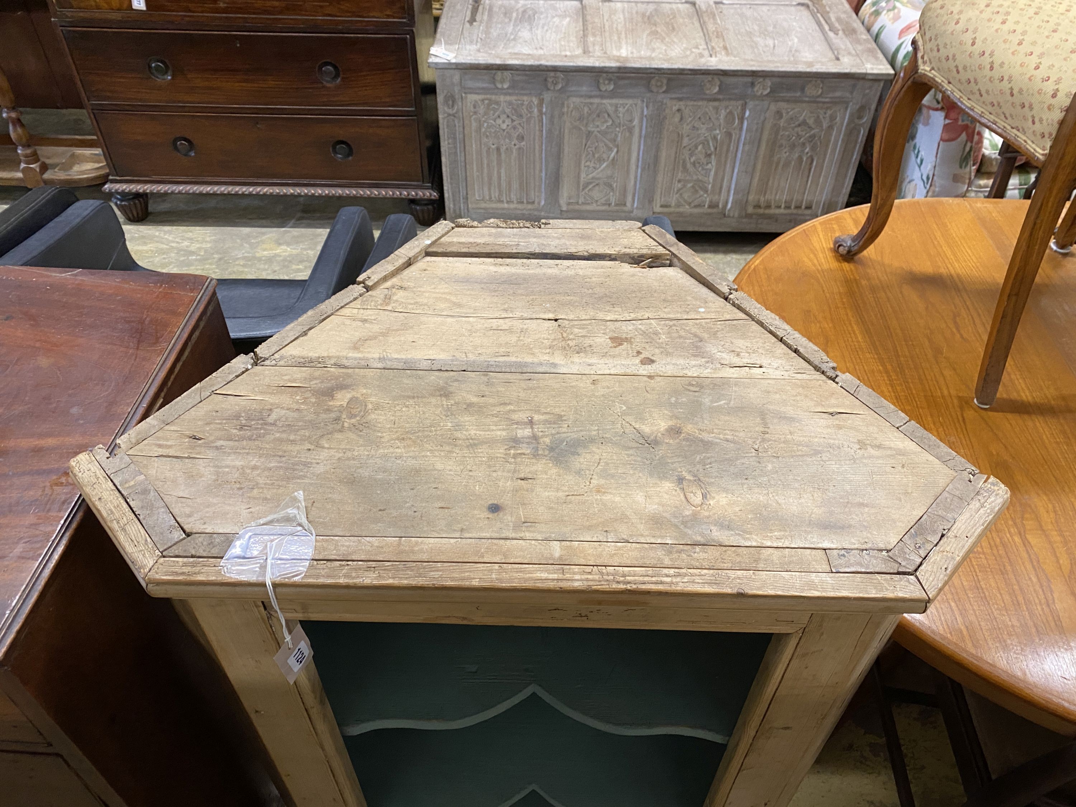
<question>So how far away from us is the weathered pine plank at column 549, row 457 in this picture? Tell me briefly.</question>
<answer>It's roughly 85.2 centimeters from the lens.</answer>
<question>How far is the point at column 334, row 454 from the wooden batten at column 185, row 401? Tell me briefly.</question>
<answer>It comes to 17.2 centimeters.</answer>
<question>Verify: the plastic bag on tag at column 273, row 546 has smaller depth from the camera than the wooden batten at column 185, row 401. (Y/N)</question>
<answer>Y.</answer>
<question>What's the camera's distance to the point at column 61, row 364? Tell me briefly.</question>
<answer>Roughly 103.6 centimeters.</answer>
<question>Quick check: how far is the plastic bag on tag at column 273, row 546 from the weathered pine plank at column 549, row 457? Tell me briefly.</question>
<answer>Around 25.5 centimeters.</answer>
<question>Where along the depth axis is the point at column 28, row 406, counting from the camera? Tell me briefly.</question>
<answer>The depth is 97.9 centimeters.</answer>
